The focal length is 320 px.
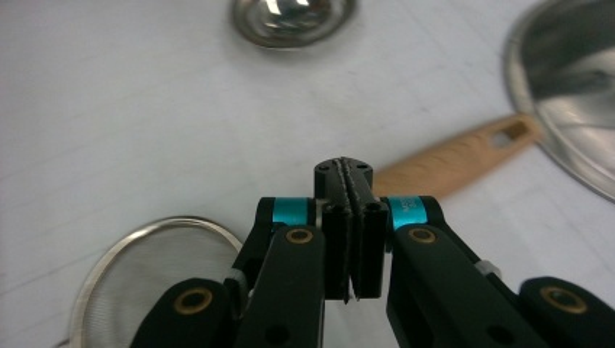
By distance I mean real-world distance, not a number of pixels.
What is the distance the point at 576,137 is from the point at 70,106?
0.261 m

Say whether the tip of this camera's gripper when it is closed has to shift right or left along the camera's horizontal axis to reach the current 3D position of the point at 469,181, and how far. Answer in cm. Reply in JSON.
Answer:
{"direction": "right", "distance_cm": 5.8}

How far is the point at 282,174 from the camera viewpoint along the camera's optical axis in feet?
0.495

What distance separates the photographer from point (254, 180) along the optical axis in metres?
0.151

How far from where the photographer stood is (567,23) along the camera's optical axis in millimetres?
174

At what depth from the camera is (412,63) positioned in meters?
0.173

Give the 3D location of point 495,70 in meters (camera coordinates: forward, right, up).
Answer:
(0.168, 0.101, 0.056)

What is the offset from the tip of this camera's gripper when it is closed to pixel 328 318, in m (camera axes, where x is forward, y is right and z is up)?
(0.012, 0.000, -0.049)

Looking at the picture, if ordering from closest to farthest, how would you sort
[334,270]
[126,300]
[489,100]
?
1. [334,270]
2. [126,300]
3. [489,100]

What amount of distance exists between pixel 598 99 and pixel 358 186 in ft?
0.496

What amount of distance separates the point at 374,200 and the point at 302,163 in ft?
0.262

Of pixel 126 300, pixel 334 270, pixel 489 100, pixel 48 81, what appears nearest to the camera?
pixel 334 270

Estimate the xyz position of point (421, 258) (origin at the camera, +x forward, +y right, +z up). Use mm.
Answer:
(61, 22, -17)

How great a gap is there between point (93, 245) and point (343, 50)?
16.1cm

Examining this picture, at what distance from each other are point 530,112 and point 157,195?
0.185 metres

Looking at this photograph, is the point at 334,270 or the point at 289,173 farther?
the point at 289,173

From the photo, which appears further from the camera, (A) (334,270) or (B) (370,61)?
(B) (370,61)

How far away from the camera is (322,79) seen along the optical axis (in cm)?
17.2

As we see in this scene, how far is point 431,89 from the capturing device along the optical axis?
166 millimetres

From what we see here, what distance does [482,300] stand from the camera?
0.051m

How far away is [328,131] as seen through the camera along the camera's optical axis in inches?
6.26

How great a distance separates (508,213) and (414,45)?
10.3 centimetres

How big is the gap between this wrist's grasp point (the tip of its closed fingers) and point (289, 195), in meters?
0.038

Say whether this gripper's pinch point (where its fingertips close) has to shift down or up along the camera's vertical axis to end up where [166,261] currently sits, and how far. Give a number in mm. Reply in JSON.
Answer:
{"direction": "down", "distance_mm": 30}

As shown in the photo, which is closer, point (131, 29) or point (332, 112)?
point (332, 112)

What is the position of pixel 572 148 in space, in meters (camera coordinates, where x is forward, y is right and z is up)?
(0.143, 0.122, 0.012)

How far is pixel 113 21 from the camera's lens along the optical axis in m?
0.200
